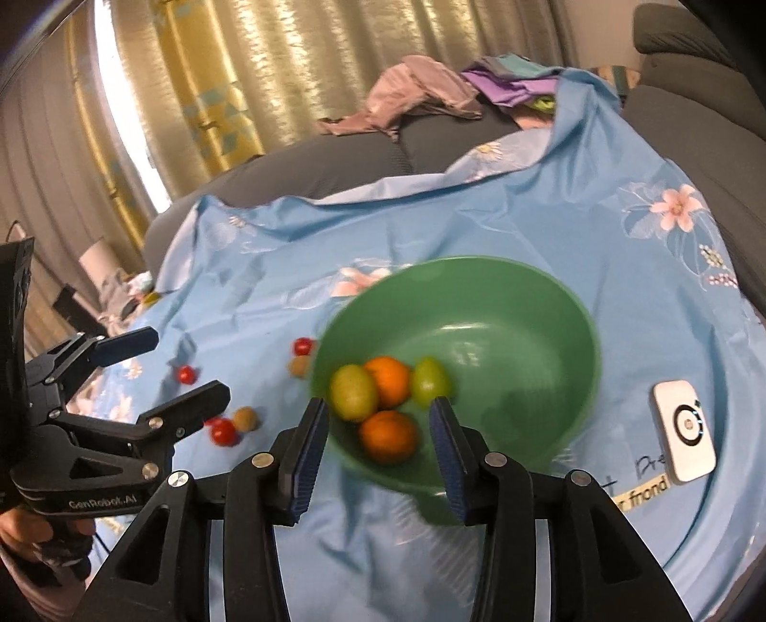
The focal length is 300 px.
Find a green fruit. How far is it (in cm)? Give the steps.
Pixel: (352, 385)
Edges: (341, 367), (364, 418)
Span in the image = √((364 - 341)² + (418 - 367)²) = 56 px
Real span ≈ 4.2 cm
Depth = focal length · real span / span in the image = 300 · 4.2 / 56 = 22.5 cm
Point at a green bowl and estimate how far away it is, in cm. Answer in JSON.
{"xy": [514, 339], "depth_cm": 25.0}
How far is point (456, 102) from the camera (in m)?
0.456
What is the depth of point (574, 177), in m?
0.441
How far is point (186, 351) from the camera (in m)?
0.386
